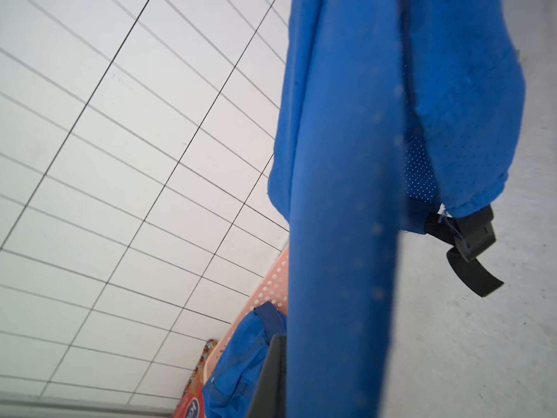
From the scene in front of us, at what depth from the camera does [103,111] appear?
375 millimetres

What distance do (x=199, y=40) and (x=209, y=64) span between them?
0.122 feet

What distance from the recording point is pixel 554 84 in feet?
0.902

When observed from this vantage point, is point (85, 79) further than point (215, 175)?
No

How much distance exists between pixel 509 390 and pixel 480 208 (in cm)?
20.7

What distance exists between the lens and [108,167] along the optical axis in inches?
15.35

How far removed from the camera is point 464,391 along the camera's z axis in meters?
0.220

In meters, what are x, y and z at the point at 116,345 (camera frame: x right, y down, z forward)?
(-0.304, 0.240, 0.441)

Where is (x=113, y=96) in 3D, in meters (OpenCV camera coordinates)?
(-0.263, -0.168, 0.377)

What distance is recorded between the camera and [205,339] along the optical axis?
1.719 ft

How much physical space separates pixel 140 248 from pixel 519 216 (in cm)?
54.7

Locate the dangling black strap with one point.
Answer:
[471, 246]

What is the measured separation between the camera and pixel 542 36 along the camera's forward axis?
309mm

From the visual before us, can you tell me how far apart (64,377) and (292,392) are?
0.561m

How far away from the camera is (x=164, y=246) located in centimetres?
45.2

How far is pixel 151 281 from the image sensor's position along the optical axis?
0.452m

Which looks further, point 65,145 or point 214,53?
point 214,53

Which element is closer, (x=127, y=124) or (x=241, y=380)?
(x=241, y=380)
